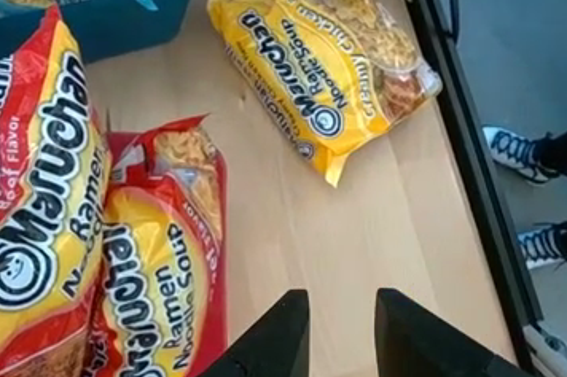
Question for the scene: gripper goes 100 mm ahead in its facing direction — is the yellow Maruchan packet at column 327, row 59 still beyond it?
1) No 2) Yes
2) Yes
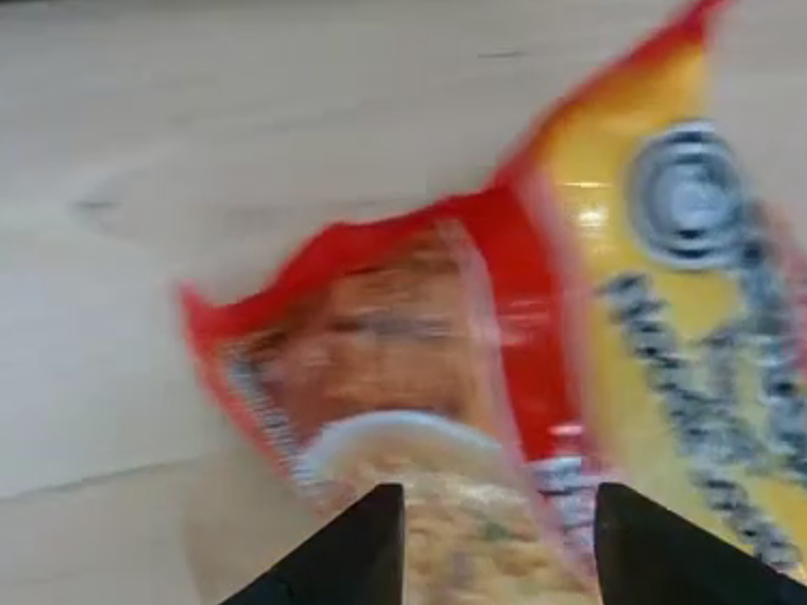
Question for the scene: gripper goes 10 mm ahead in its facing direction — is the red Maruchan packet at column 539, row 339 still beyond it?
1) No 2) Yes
2) Yes
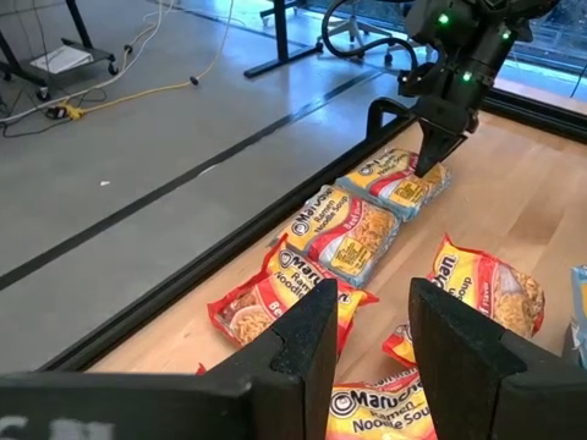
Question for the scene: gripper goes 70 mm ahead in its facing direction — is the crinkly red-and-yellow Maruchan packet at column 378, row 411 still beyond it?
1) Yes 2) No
1) Yes
